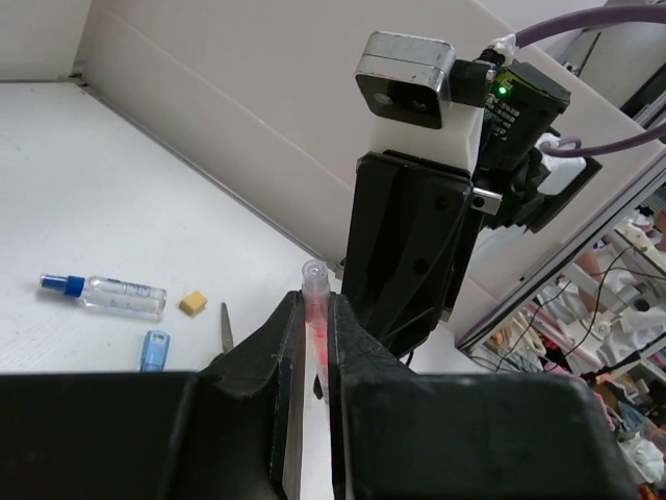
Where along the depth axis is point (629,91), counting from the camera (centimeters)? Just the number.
190.7
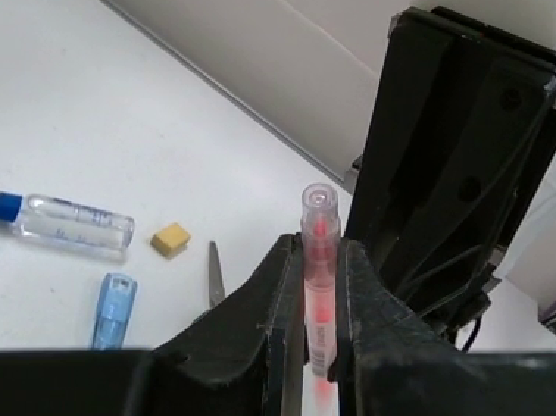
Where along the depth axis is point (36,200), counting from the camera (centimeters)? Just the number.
48.9
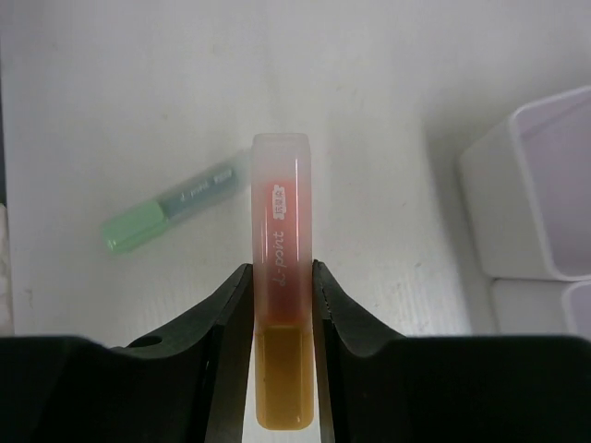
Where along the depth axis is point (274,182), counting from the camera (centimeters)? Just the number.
13.5
